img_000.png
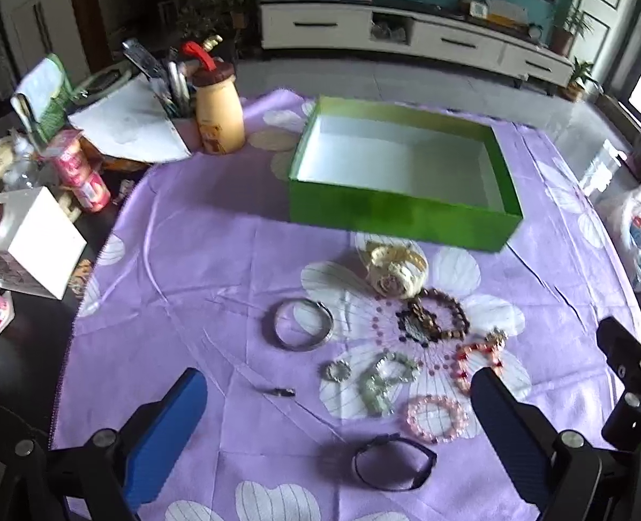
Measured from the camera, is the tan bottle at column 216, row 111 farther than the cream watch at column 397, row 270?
yes

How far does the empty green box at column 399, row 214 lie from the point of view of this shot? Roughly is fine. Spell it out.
thirty-six centimetres

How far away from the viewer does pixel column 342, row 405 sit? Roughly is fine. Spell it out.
twenty-nine centimetres

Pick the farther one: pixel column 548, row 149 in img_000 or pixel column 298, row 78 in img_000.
pixel column 298, row 78 in img_000

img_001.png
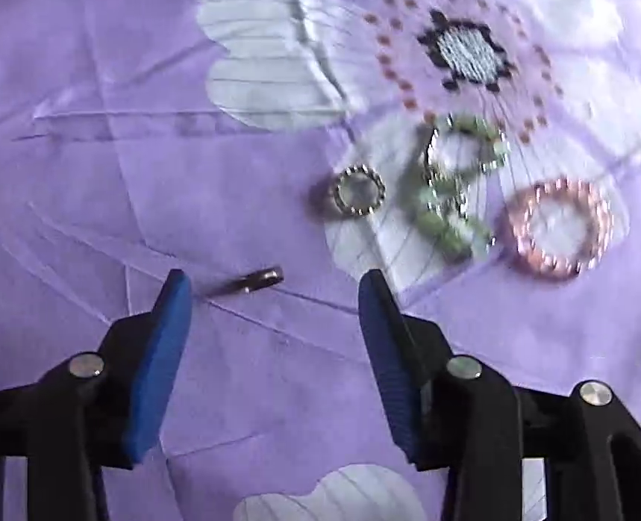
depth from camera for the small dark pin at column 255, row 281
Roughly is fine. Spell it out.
eighteen centimetres

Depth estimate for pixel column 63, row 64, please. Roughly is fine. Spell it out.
eighteen centimetres

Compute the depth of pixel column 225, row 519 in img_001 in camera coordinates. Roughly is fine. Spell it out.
seventeen centimetres

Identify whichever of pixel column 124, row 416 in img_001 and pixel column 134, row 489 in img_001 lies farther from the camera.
pixel column 134, row 489 in img_001

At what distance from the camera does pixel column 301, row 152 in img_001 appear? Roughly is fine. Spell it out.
nineteen centimetres

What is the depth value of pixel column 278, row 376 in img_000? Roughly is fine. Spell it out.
thirty centimetres

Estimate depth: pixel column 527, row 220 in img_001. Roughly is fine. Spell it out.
twenty centimetres

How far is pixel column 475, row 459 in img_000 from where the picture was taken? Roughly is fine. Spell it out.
twenty-five centimetres

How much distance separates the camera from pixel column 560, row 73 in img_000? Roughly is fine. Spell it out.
one hundred fifty-three centimetres

